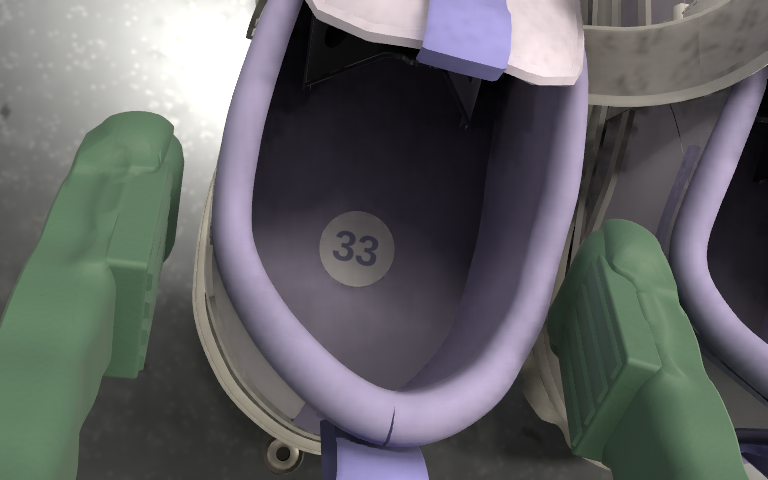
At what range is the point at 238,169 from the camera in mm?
118

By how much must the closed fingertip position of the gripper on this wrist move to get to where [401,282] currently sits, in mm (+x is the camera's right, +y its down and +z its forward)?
(5, 11, 43)

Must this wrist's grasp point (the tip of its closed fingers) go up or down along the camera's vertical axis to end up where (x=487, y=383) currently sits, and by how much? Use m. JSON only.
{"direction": "down", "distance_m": 0.021}

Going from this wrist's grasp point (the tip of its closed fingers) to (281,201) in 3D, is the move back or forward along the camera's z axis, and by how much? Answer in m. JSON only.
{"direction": "forward", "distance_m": 0.040}

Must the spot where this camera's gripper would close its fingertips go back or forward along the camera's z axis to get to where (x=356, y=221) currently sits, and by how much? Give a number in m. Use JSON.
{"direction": "forward", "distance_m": 0.043}

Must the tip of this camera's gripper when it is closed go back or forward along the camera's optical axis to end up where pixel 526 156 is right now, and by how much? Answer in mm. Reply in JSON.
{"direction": "forward", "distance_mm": 19}

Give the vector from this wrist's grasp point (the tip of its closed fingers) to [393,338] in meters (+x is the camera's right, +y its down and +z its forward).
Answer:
(0.003, 0.025, 0.041)

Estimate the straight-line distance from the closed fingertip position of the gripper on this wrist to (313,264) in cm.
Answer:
4.4

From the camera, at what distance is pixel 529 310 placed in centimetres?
12.0

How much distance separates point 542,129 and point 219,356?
84 millimetres

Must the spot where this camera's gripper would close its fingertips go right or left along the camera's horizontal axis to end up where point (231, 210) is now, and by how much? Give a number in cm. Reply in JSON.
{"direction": "left", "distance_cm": 2.4}

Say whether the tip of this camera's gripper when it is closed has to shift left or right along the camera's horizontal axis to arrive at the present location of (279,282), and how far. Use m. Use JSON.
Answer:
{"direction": "left", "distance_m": 0.025}

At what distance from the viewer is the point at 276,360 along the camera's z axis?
0.099 meters

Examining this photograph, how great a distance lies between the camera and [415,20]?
10.4cm

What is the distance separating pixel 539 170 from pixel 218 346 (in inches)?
3.08

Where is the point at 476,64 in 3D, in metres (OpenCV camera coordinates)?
(0.013, -0.025, 0.101)

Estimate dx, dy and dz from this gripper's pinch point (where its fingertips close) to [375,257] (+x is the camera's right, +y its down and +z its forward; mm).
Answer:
(-1, 5, 42)

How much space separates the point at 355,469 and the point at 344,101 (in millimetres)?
111

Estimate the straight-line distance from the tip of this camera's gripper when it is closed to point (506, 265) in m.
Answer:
0.032

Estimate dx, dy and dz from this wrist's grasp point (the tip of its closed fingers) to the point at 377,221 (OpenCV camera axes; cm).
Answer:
(-0.1, -0.4, 4.4)
